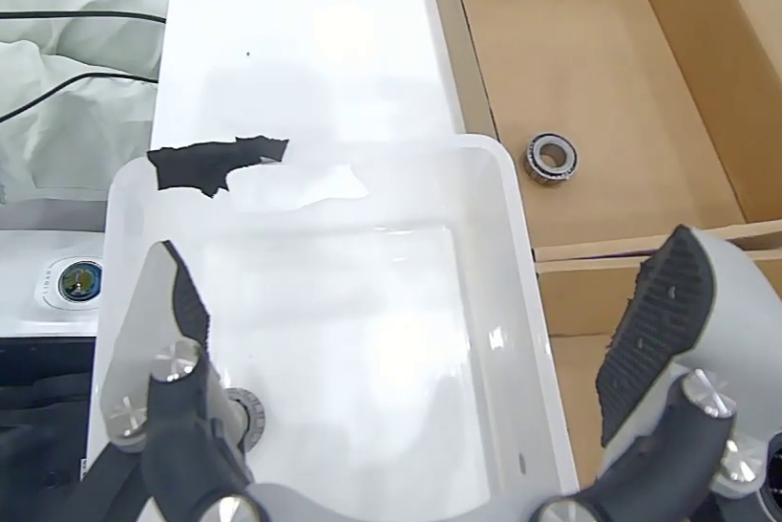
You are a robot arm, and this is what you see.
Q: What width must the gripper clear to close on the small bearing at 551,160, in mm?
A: 38 mm.
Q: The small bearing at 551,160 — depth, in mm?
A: 339 mm.
